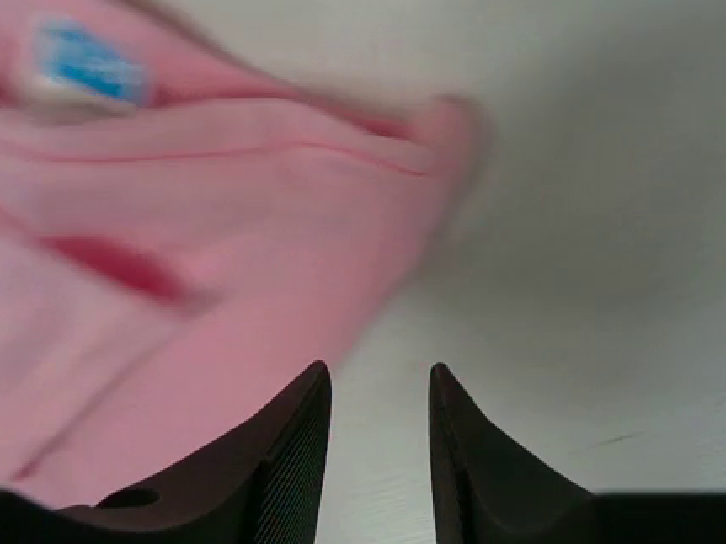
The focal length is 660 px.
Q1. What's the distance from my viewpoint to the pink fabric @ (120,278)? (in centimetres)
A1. 18 centimetres

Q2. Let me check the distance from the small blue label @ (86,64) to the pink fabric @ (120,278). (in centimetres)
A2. 6 centimetres

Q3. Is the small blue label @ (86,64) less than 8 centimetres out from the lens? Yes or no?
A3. No

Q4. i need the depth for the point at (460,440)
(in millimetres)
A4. 97 millimetres

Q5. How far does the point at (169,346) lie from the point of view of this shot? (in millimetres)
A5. 197 millimetres

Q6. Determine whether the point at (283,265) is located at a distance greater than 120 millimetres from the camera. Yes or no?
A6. Yes

